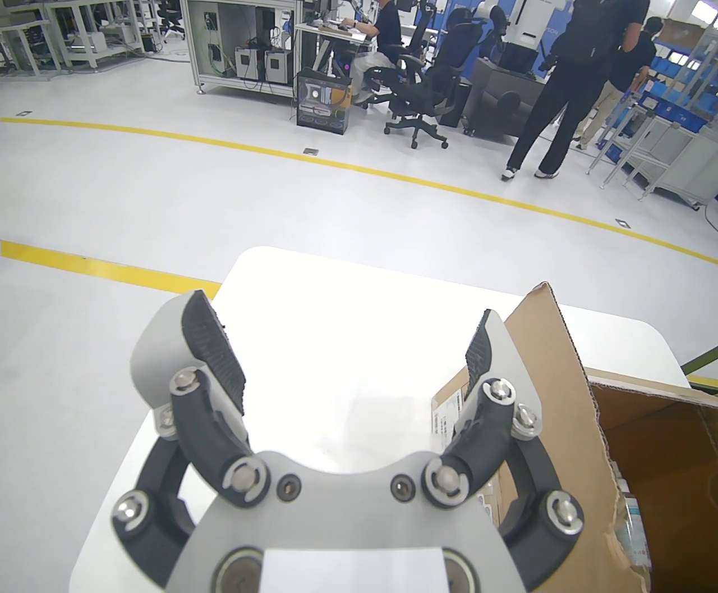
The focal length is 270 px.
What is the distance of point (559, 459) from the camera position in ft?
0.518

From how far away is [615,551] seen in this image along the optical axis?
110mm

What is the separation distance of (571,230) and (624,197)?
1.473 meters

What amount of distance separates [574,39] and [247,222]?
2561 millimetres

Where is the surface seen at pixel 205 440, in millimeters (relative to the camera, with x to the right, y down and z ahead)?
(-37, 37, 68)

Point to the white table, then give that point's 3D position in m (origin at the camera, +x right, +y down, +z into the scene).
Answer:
[348, 348], at (-0.001, 0.083, 0.457)

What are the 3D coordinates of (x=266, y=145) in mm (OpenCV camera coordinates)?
(-684, -1262, 2160)

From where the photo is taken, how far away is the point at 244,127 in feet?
7.607

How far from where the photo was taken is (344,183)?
1.939 meters

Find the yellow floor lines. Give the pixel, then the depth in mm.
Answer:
(392,176), 2109 mm

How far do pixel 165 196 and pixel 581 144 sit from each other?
4727mm

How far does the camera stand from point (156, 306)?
1143 mm

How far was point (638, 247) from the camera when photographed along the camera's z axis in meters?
2.029

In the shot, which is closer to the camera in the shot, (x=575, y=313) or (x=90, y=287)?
(x=575, y=313)

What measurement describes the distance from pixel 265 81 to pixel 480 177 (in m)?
2.384

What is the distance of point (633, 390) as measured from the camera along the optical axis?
0.294 m

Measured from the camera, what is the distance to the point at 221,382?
93 millimetres

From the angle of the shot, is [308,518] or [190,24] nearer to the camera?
[308,518]

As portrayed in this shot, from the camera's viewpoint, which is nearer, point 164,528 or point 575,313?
point 164,528
